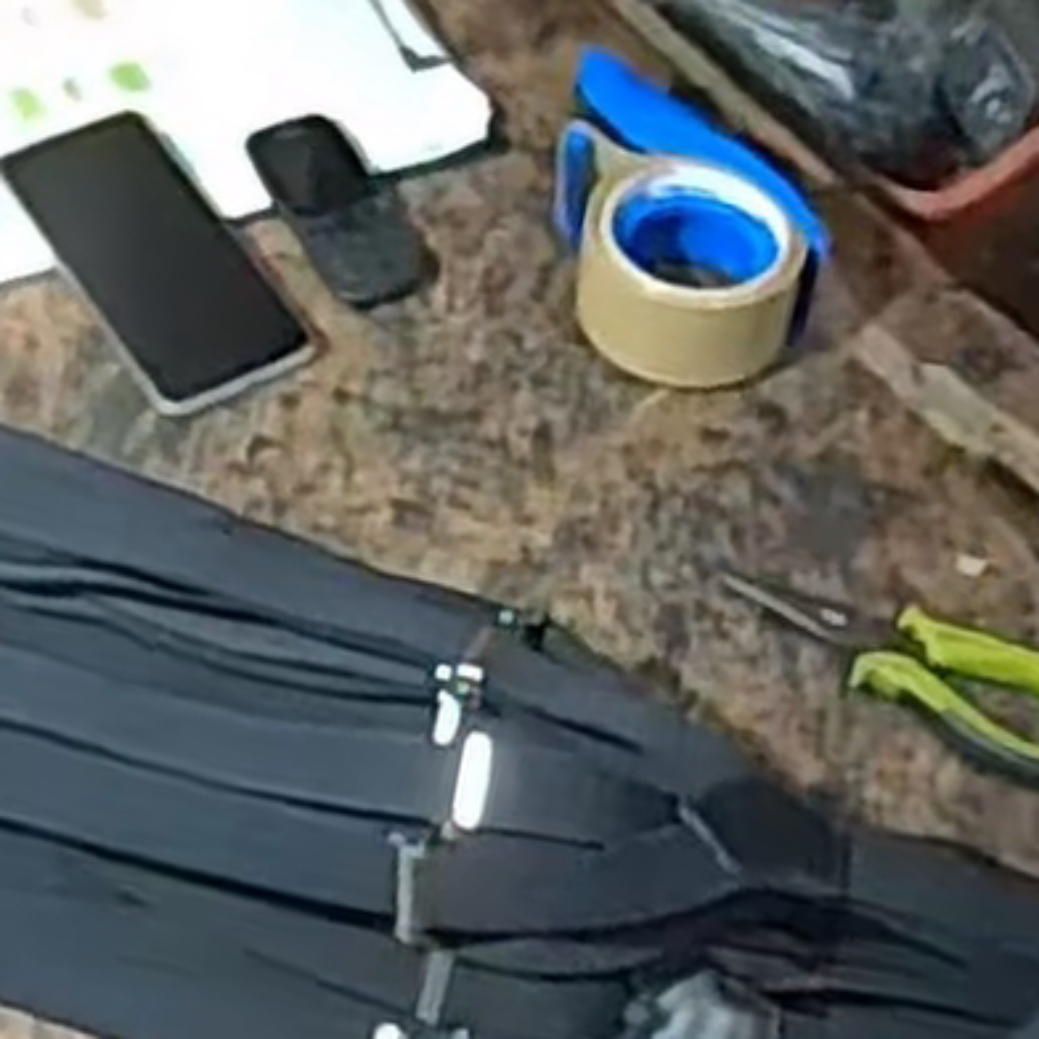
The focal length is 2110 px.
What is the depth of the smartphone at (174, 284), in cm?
93.1
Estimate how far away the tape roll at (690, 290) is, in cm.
92.9
